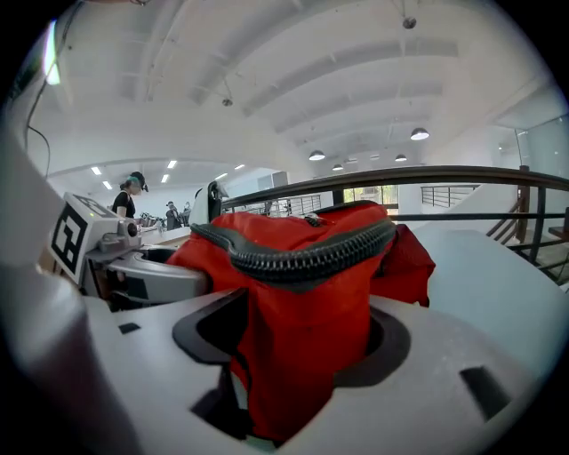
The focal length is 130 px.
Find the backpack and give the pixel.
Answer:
(302,302)

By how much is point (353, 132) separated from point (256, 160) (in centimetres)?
381.8

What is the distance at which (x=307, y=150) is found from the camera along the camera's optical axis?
230.13 inches

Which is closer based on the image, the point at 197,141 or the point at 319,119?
the point at 197,141

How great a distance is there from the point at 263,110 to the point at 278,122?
75.2 cm

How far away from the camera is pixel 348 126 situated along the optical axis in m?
3.96

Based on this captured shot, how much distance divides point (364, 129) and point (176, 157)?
5912 millimetres

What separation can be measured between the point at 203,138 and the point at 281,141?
120.75 inches

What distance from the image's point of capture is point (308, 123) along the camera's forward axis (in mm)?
3975

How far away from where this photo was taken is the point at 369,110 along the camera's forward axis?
117.69 inches

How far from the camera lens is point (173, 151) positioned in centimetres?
223.9

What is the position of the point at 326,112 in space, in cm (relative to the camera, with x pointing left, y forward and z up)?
(-127.2, 340.1, 351.3)

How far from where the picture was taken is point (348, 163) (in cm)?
593.5

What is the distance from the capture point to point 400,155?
161.28 inches

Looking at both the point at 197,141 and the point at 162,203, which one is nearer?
the point at 197,141

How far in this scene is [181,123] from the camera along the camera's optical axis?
2156 millimetres

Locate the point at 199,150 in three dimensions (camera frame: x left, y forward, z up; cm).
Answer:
(211.2, 271.6, 180.7)

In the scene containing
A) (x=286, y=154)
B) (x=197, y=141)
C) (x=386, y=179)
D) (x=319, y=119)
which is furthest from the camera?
(x=286, y=154)
